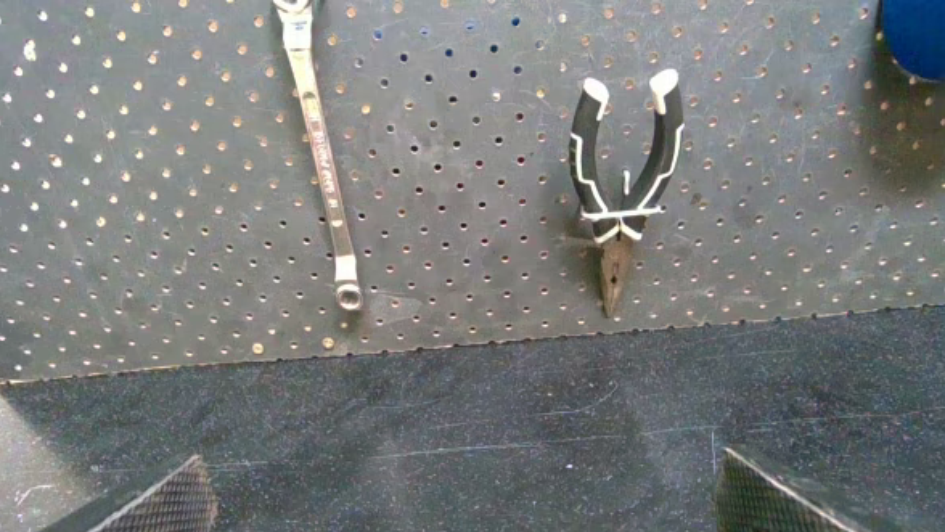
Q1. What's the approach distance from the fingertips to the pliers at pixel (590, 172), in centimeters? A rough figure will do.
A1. 24 cm along the approach axis.

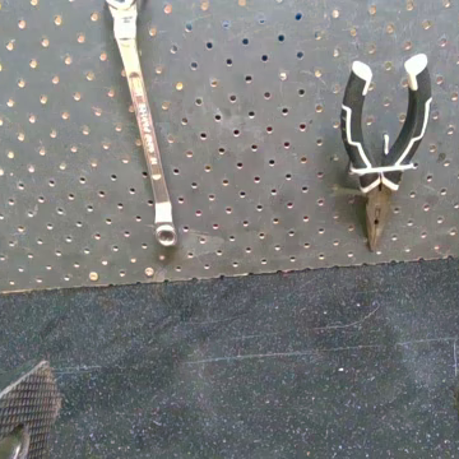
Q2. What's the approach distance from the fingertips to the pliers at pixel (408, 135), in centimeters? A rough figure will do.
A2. 24 cm along the approach axis.

